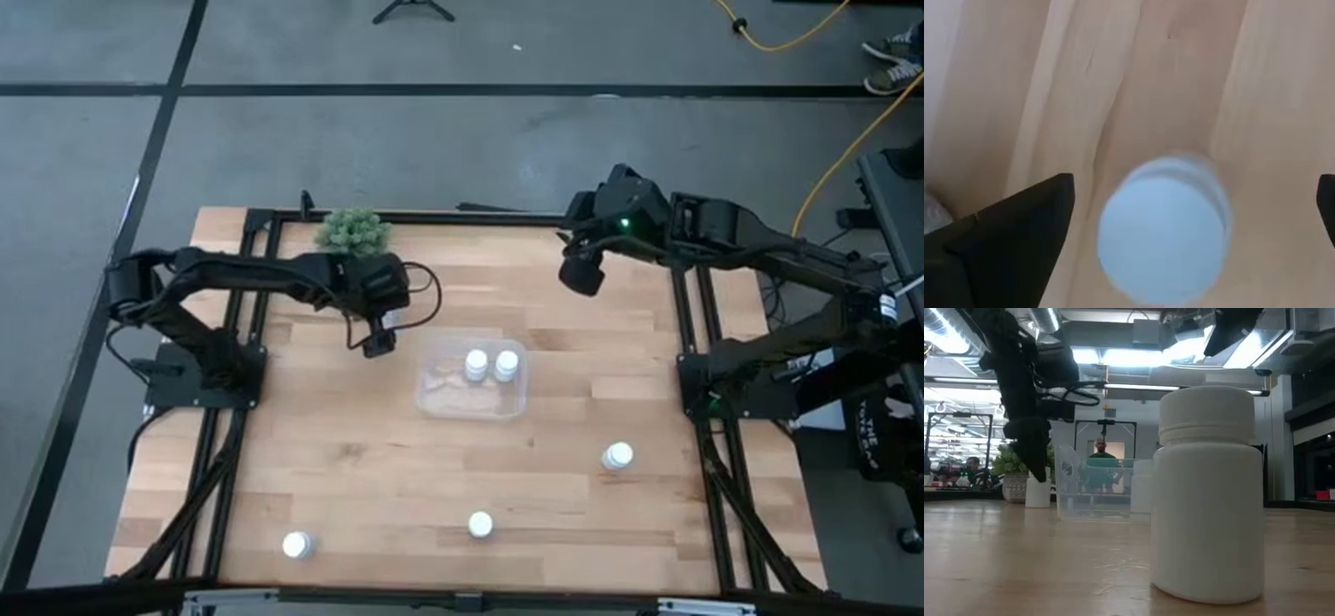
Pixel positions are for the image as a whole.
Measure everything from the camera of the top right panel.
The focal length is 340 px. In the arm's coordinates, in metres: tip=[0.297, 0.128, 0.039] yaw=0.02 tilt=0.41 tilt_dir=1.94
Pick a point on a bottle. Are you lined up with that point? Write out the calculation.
Bottle: at (1164, 241)
Spot straight below the gripper: (1198, 190)
Gap right in the picture ≈ -0.007 m
Gap up in the picture ≈ -0.010 m
Picture right, in the arm's axes = (cos(yaw), sin(yaw)) = (cos(0.02), sin(0.02)) = (1.000, 0.020)
Picture up, in the arm's axes = (-sin(yaw), cos(yaw)) = (-0.020, 1.000)
Move = gap right * picture right + gap up * picture up = -0.007 * (1.000, 0.020) + (-0.010) * (-0.020, 1.000) = (-0.007, -0.010) m
Goal = tip + move = (0.297, 0.128) + (-0.007, -0.010) = (0.290, 0.118) m
Length of the move = sqrt((-0.007)^2 + (-0.010)^2) = 0.012 m
Lined up (within 0.02 m)? 0.012 < 0.02, so yes
